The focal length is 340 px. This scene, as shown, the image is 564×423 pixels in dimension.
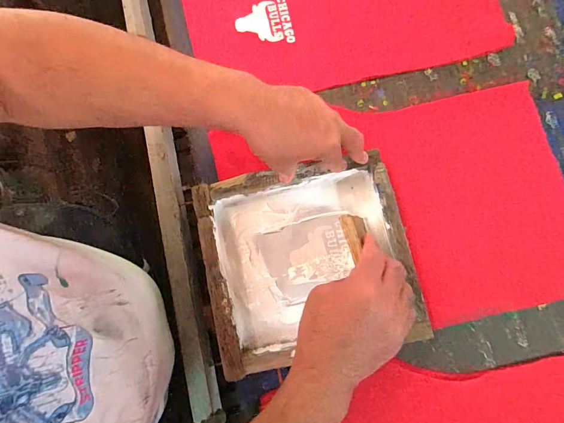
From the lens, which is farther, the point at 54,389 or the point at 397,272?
the point at 397,272

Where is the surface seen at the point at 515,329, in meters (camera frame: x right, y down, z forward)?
(0.310, 0.157, 0.455)

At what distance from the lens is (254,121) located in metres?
0.327

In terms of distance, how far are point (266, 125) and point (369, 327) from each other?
21.3 centimetres

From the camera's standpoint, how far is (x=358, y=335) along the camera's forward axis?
1.020 ft

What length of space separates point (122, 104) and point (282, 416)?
0.311 m

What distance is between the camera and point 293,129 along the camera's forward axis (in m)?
0.342

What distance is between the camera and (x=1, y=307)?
0.248 meters

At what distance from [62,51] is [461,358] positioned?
1.789 feet

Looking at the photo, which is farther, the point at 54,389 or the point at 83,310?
the point at 83,310

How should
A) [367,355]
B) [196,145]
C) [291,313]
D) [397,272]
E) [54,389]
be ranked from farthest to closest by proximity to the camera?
[196,145]
[291,313]
[397,272]
[367,355]
[54,389]

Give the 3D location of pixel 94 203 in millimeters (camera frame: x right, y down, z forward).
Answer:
(-291, -13, 531)

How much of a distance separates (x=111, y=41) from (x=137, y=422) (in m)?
0.359

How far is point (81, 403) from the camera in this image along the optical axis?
0.288 m

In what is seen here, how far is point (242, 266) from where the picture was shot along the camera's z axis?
0.471 meters

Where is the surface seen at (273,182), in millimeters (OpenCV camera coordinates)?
(-11, -39, 454)

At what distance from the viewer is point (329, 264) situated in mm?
472

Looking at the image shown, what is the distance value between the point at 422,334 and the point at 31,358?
39.4 centimetres

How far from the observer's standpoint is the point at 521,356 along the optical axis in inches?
17.66

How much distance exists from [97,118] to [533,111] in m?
0.572

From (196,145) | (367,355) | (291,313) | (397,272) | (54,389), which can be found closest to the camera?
(54,389)

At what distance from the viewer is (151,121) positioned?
1.067 ft
